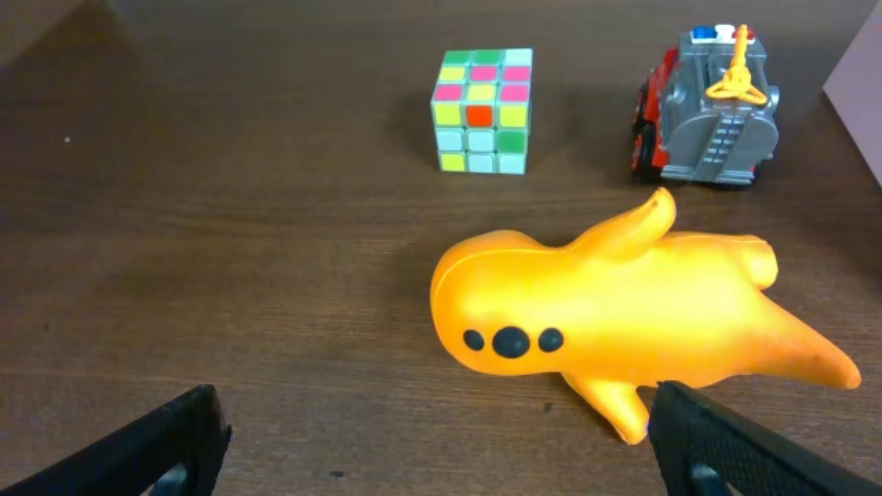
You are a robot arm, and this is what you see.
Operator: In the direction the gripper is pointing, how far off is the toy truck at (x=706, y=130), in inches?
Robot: 6.0 in.
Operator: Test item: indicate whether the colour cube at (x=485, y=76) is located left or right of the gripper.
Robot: Right.
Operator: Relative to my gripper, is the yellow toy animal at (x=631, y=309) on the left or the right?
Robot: Right.
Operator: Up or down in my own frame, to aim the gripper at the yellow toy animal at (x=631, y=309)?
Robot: Down.
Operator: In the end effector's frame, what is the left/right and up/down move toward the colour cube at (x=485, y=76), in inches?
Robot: Right: 1.0 in, up: 1.9 in.
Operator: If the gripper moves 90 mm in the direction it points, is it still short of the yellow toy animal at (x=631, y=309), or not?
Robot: Nope.
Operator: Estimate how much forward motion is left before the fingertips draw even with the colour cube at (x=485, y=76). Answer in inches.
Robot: 8.5 in.
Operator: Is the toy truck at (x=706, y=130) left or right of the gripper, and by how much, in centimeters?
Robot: Right: 13.0 cm.
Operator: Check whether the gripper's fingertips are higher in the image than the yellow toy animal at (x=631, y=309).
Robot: Nope.
